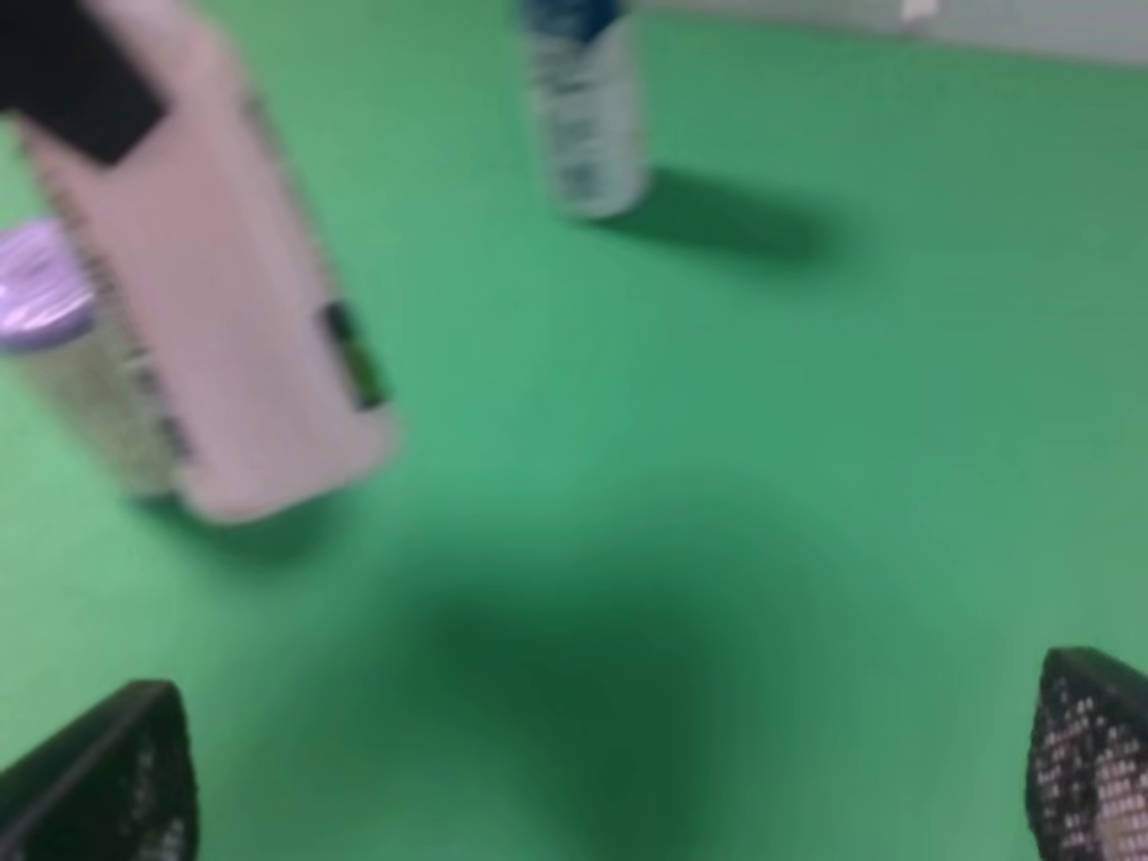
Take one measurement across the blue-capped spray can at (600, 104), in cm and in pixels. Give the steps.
Real size ≈ 4.6 cm
Edge pixels: (536, 114), (641, 98)
Size in the image = √((641 − 536)² + (114 − 98)²) = 106 px
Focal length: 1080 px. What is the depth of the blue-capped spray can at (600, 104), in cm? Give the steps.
Distance = focal length × real size ÷ size in the image = 1080 × 4.6 ÷ 106 = 46.9 cm
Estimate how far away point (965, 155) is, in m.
0.53
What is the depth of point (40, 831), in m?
0.08
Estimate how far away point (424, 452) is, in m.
0.45
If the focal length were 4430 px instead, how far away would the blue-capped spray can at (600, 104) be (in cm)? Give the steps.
Distance = focal length × real size ÷ size in the image = 4430 × 4.6 ÷ 106 = 192.2 cm
